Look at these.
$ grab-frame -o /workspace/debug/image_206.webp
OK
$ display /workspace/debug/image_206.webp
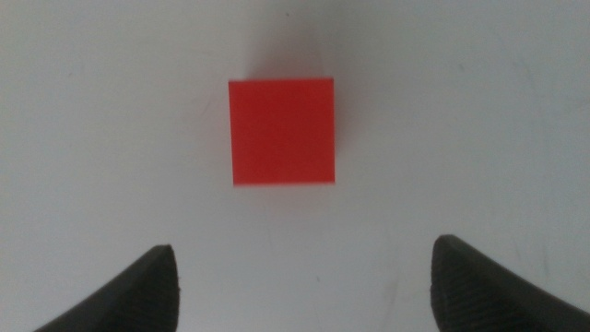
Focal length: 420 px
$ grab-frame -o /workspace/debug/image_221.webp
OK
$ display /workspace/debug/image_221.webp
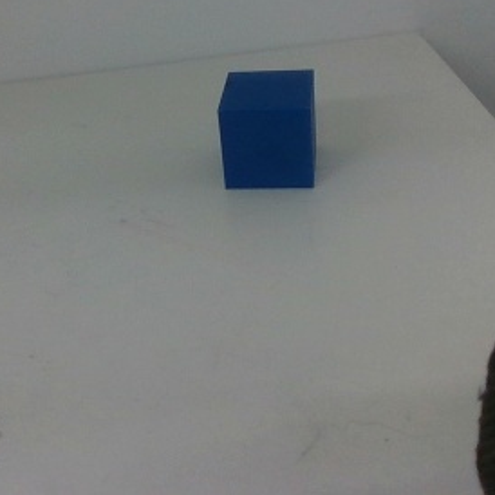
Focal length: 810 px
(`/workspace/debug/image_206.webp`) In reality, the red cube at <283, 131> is 0.047 m wide.
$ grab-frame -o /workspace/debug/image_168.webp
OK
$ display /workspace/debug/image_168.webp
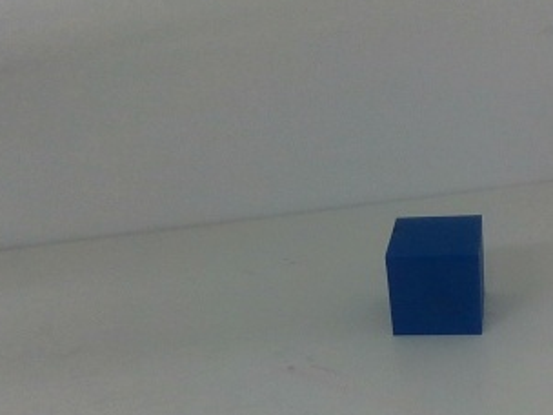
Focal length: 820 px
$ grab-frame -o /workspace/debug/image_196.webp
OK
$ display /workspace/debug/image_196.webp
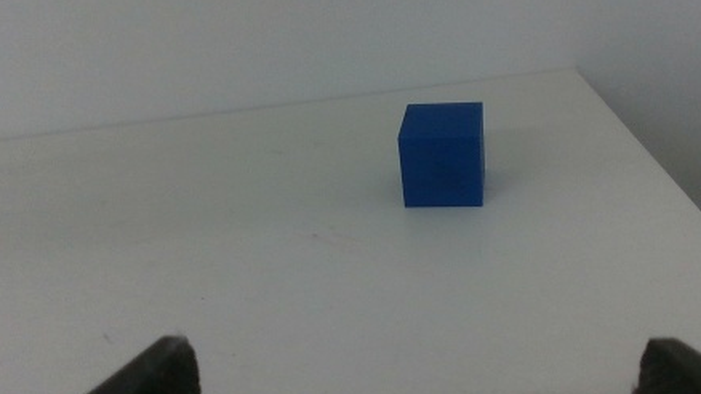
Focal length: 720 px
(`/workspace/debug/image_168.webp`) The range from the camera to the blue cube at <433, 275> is 0.431 m.
